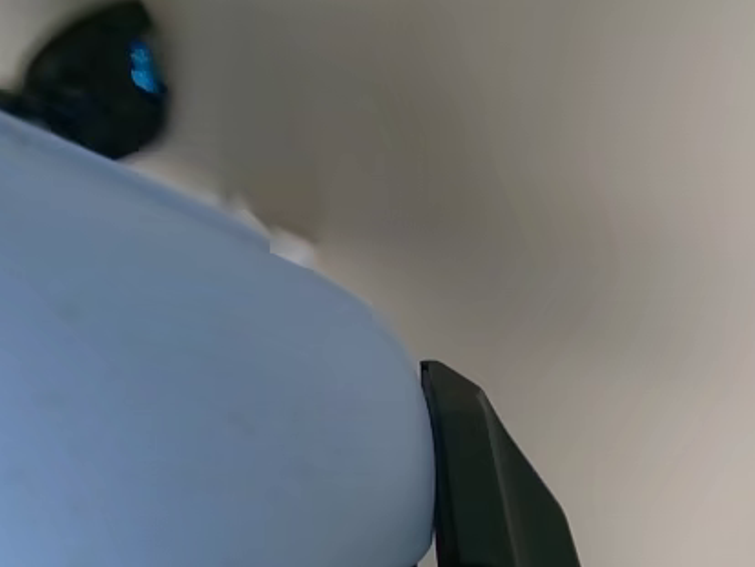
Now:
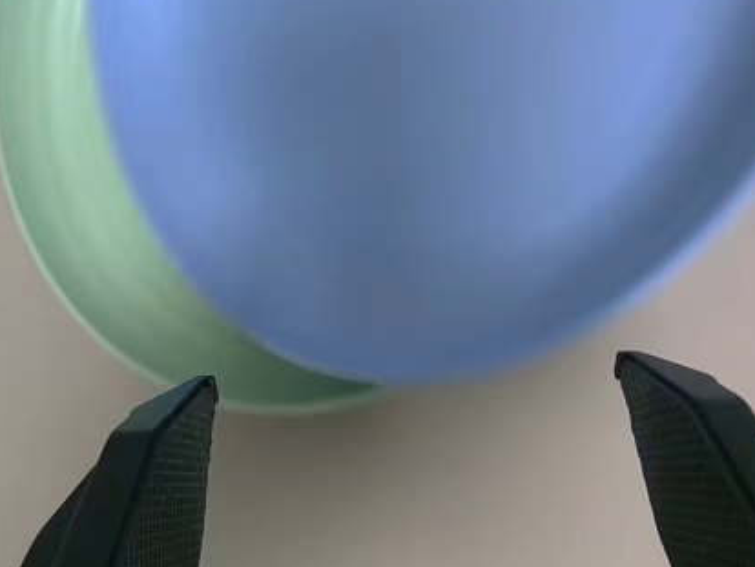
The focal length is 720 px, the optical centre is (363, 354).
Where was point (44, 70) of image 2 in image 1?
out of view
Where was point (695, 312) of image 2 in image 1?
out of view
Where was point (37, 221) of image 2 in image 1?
out of view
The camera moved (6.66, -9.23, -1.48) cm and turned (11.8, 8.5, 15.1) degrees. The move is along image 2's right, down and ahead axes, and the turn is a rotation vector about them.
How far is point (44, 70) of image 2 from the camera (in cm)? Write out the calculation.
In image 1: out of view, so can't triangulate
Estimated depth ~ 23.9 cm
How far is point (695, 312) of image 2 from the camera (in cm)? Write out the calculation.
In image 1: out of view, so can't triangulate
Estimated depth ~ 18.2 cm
